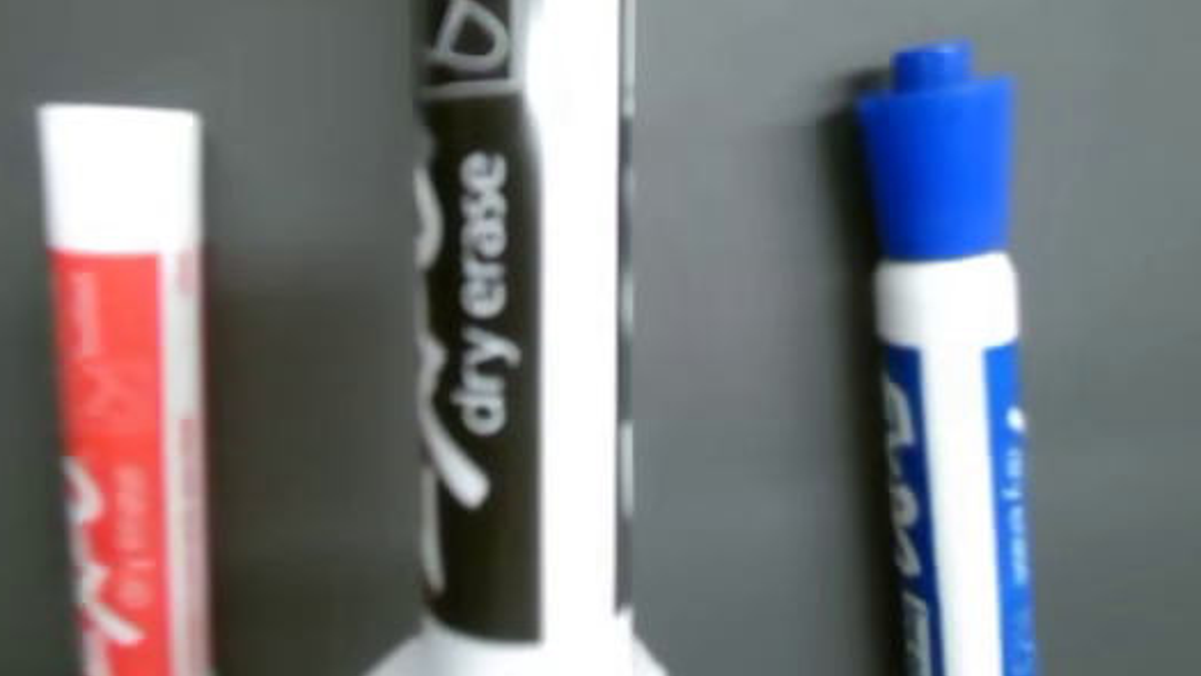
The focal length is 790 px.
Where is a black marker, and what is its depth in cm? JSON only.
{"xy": [523, 262], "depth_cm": 5.9}
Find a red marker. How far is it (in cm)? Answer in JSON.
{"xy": [124, 445], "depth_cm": 10.5}
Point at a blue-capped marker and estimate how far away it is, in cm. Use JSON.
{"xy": [956, 420], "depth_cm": 10.8}
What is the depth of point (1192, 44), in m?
0.12
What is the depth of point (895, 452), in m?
0.12
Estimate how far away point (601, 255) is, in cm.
6.1
